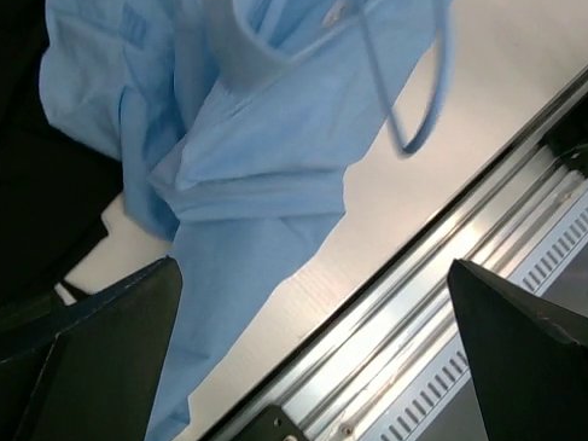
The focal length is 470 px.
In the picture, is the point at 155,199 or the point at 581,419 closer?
the point at 581,419

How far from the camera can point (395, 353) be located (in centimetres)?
45.1

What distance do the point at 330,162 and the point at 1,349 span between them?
0.332 metres

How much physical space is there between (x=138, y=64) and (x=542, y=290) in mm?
455

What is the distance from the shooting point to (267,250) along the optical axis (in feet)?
1.262

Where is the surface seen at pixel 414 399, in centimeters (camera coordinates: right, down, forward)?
(11.5, 17.0, 44.5)

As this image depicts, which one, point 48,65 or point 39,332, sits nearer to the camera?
point 39,332

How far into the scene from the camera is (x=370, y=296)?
458 mm

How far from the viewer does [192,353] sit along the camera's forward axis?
354 mm

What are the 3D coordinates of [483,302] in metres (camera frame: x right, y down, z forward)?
(0.049, 0.021, 0.118)

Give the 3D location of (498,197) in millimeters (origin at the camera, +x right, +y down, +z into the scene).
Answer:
(224, -25, 502)

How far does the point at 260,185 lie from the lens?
0.383 metres

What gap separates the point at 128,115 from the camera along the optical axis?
0.385 meters

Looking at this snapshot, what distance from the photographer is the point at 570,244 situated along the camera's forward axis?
0.503 meters

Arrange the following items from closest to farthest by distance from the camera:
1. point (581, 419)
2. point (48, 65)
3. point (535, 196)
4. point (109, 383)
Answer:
point (581, 419) → point (109, 383) → point (48, 65) → point (535, 196)

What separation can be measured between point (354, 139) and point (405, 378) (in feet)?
0.760

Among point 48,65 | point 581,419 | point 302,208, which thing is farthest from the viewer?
point 48,65

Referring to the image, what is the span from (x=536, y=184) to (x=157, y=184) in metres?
0.404

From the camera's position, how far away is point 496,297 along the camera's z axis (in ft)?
0.357

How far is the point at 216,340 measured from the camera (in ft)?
1.177

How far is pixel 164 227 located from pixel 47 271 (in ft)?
0.326

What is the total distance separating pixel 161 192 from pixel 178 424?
0.619 feet

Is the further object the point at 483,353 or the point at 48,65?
the point at 48,65
